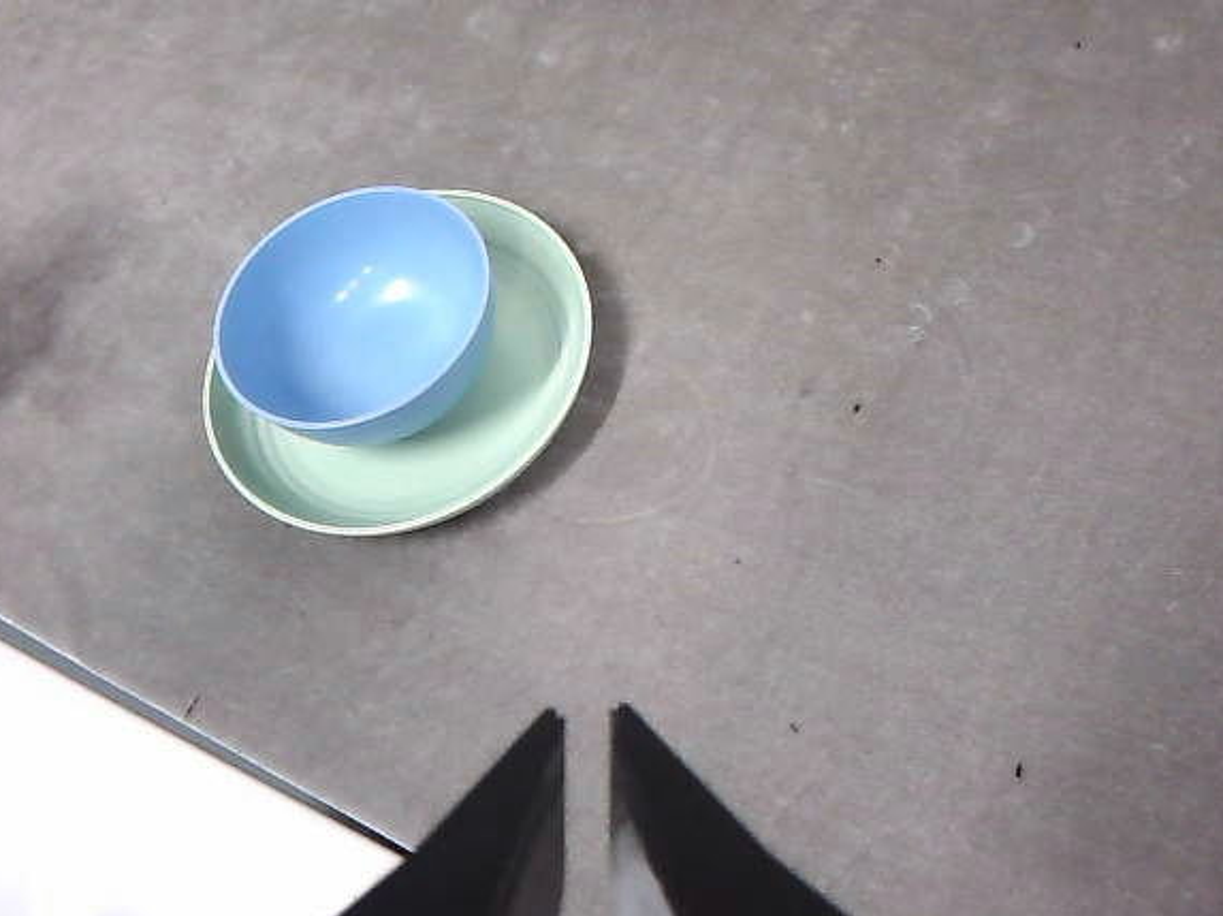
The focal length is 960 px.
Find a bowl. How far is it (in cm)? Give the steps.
Location: (355, 314)
Edge pixels: (216, 314), (491, 314)
Size in pixels = 491 − 216 = 275 px
Actual size ≈ 13.2 cm
Depth = focal length × actual size ÷ size in pixels = 960 × 13.2 ÷ 275 = 46.1 cm
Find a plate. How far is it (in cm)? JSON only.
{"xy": [402, 485], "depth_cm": 45.5}
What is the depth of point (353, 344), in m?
0.490
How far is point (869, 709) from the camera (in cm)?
37.8
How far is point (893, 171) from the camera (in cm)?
48.7
